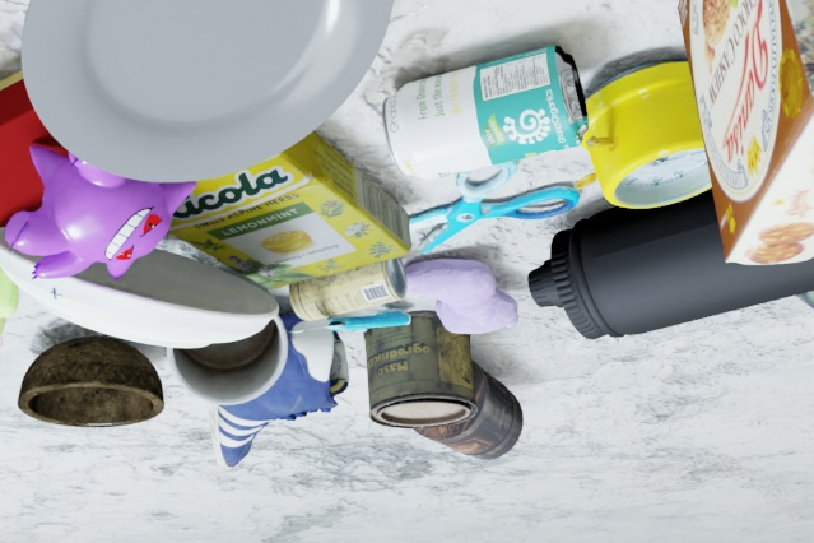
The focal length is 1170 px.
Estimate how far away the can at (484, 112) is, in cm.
62.8
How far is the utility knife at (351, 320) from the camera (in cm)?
87.8
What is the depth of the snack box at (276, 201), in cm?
73.2
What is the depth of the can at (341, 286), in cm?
85.1
